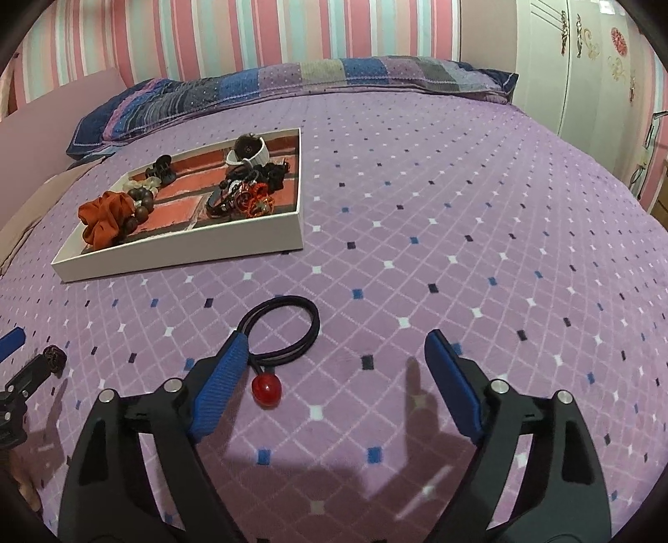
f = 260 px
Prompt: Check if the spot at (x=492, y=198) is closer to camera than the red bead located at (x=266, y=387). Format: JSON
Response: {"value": false}

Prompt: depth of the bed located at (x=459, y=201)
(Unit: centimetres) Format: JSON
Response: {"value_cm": 24.7}

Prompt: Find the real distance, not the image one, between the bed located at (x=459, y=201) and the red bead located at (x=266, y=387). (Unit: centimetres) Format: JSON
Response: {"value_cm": 25.0}

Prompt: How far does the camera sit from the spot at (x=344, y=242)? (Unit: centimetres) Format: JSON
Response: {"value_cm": 20.9}

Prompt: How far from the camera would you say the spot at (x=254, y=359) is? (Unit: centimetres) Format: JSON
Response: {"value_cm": 13.1}

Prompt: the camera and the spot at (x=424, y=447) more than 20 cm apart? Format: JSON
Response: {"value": false}

